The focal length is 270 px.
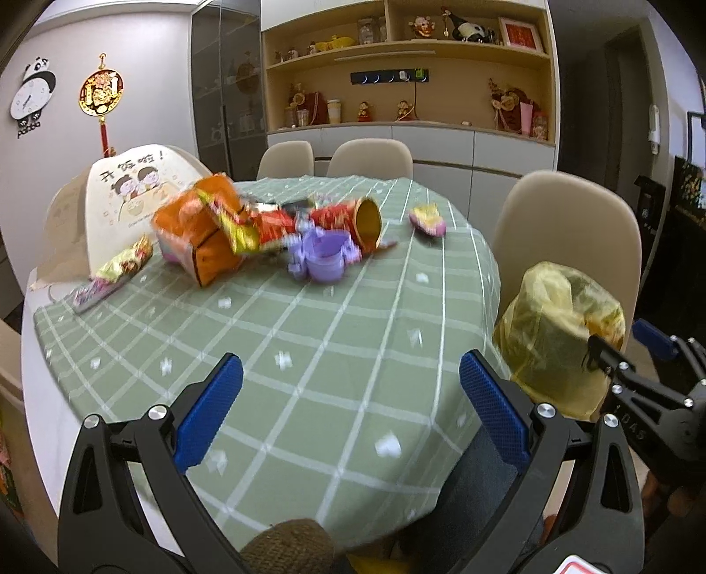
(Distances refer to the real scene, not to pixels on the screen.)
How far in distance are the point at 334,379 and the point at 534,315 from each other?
31.2 centimetres

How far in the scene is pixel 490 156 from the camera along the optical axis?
1.070 m

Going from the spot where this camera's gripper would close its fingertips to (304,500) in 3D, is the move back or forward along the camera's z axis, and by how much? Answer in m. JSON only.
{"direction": "back", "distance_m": 0.021}

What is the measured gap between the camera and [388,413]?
0.524ft

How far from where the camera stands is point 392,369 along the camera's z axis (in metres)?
0.192

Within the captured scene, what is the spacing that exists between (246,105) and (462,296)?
75.37 inches

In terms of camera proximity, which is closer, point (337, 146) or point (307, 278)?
point (307, 278)

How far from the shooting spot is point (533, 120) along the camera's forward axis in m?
0.966

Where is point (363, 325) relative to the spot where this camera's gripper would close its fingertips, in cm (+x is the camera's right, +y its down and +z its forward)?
(1.2, 0.3, 10.4)

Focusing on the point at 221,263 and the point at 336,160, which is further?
the point at 336,160

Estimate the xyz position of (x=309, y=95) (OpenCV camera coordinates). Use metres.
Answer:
(-0.275, -1.264, 1.507)

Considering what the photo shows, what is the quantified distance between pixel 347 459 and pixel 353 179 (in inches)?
30.02

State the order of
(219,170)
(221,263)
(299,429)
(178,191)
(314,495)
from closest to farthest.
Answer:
(314,495) → (299,429) → (221,263) → (178,191) → (219,170)

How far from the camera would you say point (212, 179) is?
0.322m

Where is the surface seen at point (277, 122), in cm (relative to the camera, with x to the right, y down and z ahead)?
(-48.1, -105.0, 152.6)

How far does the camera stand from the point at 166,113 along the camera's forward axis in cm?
145.3

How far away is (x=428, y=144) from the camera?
1.177 m

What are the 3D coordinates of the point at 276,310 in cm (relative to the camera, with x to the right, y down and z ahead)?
(-7.2, 2.8, 25.9)

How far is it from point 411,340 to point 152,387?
0.223 meters

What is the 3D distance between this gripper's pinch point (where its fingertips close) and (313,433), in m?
0.066

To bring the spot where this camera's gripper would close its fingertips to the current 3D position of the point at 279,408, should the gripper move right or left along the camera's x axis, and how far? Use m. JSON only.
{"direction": "left", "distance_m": 0.048}

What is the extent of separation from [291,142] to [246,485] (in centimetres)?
151.3

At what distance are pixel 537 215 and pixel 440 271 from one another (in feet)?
1.290

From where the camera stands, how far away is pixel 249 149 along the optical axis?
5.438 ft

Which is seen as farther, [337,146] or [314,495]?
[337,146]

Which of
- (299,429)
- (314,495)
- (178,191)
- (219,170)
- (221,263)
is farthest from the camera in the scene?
(219,170)

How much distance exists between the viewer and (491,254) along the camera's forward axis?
1.307 ft
